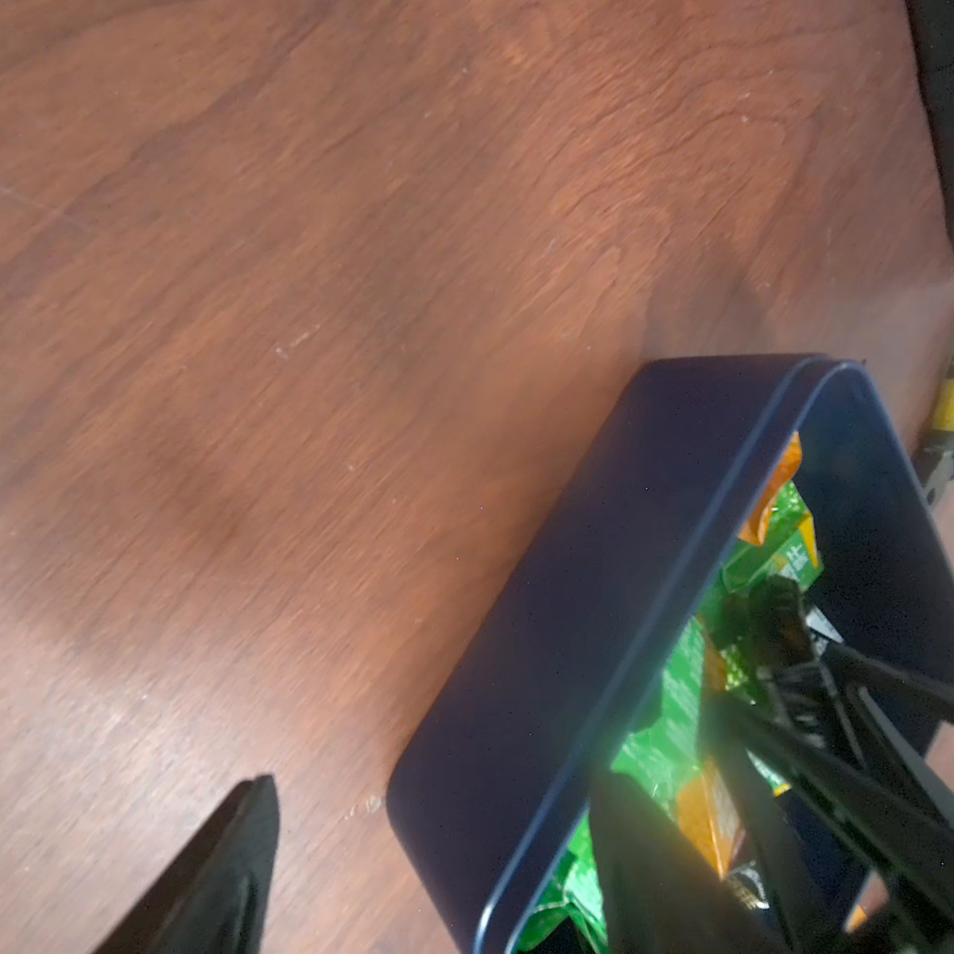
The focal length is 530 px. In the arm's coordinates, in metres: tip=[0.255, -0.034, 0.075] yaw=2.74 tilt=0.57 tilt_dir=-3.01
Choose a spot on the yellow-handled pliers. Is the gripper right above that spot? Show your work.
Yellow-handled pliers: at (951, 439)
Where the gripper would land: (331, 639)
Gap right in the image ≈ 0.344 m
Gap up in the image ≈ 0.035 m
Image right, in the arm's axes = (cos(yaw), sin(yaw)) = (cos(2.74), sin(2.74)) = (-0.920, 0.391)
Image up, in the arm's axes = (-sin(yaw), cos(yaw)) = (-0.391, -0.920)
Move = gap right · image right + gap up · image up = 0.344 · (-0.920, 0.391) + 0.035 · (-0.391, -0.920) = (-0.330, 0.102) m
Target = tip + move = (0.255, -0.034) + (-0.330, 0.102) = (-0.075, 0.068) m
Length of the move = √((-0.330)² + 0.102²) = 0.345 m
Lined up (within 0.02 m)? 0.345 ≥ 0.02, so no
